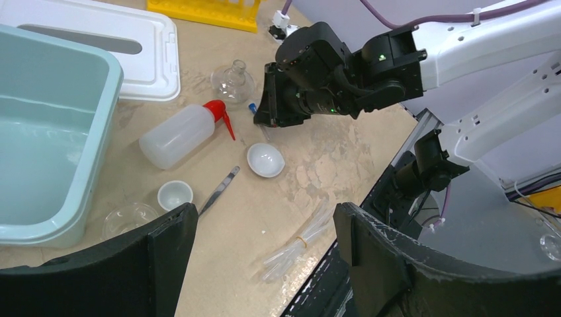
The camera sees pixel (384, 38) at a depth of 32 cm.
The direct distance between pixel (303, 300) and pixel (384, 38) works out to 36 cm.
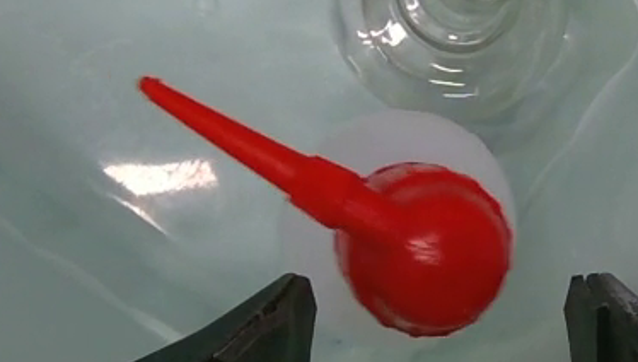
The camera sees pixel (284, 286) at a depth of 14 cm.
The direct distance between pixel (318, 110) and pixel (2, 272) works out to 11 cm.
